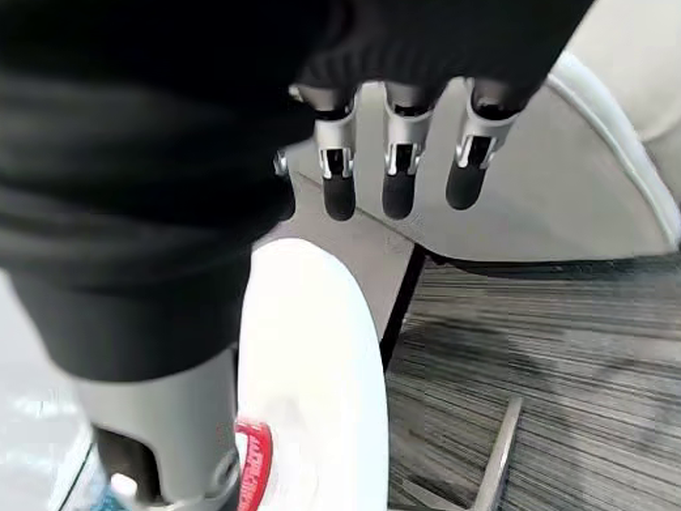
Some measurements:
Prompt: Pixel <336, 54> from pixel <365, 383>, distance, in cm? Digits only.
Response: 21.7

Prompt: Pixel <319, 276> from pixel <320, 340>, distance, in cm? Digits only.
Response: 6.9

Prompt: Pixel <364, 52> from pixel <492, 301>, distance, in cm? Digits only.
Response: 87.6

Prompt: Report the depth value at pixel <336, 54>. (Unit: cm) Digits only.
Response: 6.7

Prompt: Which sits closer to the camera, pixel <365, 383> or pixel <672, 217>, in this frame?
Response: pixel <365, 383>

